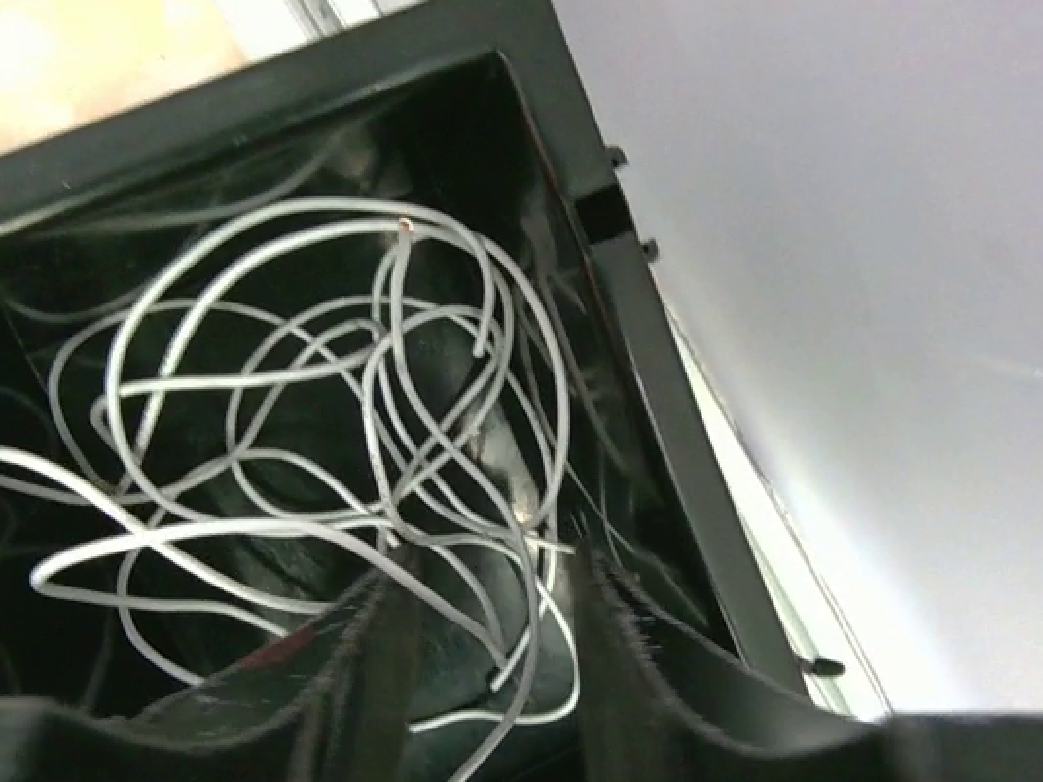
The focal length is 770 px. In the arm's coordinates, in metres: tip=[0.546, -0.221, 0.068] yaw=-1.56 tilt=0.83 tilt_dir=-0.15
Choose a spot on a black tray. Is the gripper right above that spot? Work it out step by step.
Black tray: pixel (534, 139)
Spot straight below the gripper: (472, 529)
Error right in the image ~ -0.001 m
Error up in the image ~ 0.067 m
Image right, in the arm's axes = (cos(yaw), sin(yaw)) = (cos(-1.56), sin(-1.56)) = (0.011, -1.000)
Image up, in the arm's axes = (-sin(yaw), cos(yaw)) = (1.000, 0.011)
Move = error right * image right + error up * image up = -0.001 * (0.011, -1.000) + 0.067 * (1.000, 0.011) = (0.067, 0.002) m
New position = tip + move = (0.546, -0.221) + (0.067, 0.002) = (0.613, -0.219) m
Length of the move = sqrt(0.067**2 + 0.002**2) = 0.067 m
Lined up (within 0.02 m)? 0.067 >= 0.02, so no
